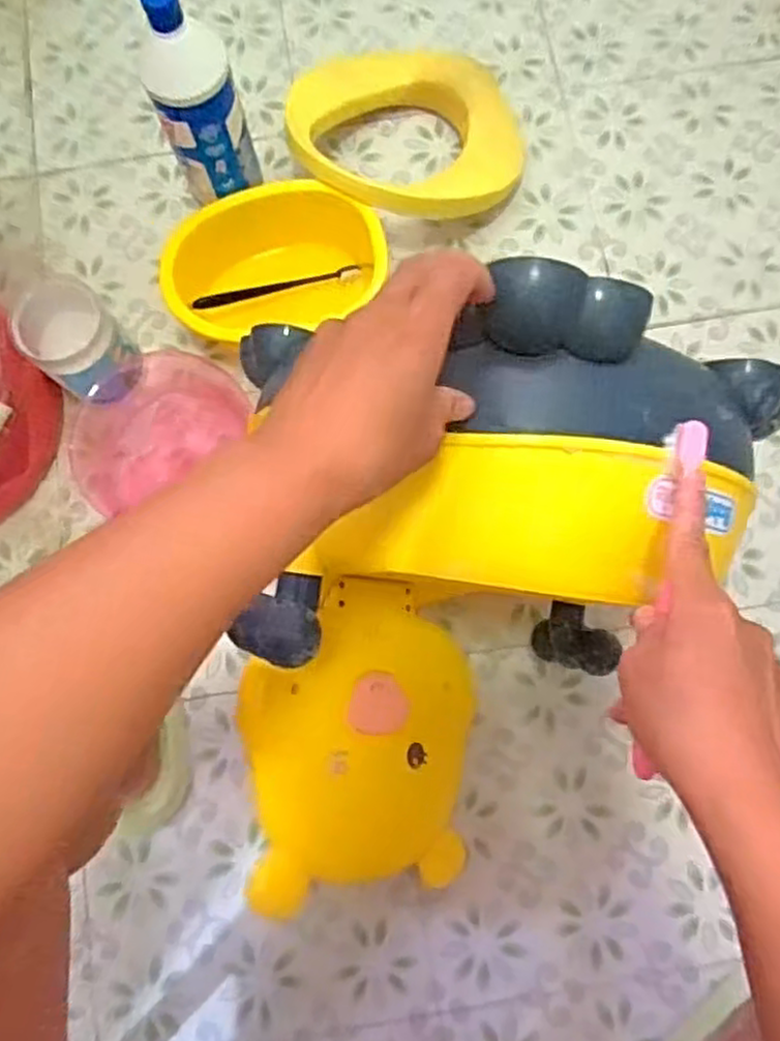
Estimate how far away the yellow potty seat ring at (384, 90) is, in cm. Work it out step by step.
Edge pixels: (285, 132), (522, 134)
Real size ≈ 24.7 cm
Size in the image = √((522 - 285)² + (134 - 132)²) = 237 px
Focal length ≈ 740 px
Distance = focal length · real size / size in the image = 740 · 24.7 / 237 = 77.1 cm
